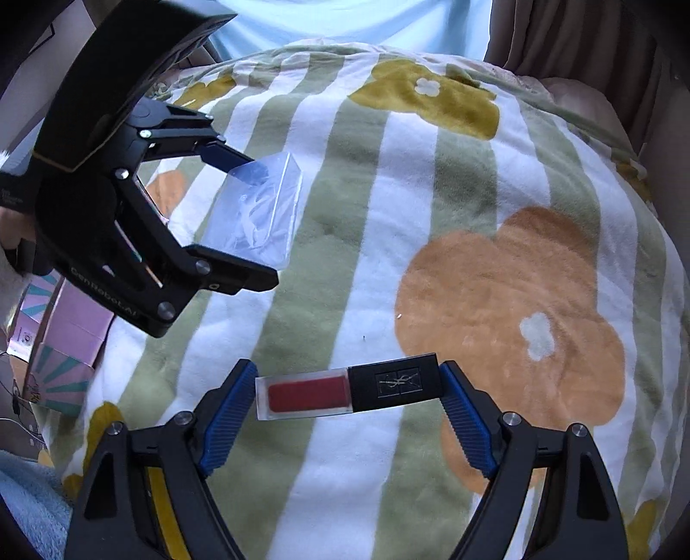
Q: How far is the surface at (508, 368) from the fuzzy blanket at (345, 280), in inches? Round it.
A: 7 inches
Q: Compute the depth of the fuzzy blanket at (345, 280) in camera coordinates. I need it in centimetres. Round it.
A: 24 centimetres
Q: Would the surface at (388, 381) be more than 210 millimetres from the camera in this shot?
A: no
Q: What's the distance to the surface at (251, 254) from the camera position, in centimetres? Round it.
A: 15 centimetres
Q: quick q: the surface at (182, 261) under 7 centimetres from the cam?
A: no
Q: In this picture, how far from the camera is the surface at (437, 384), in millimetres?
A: 100 millimetres
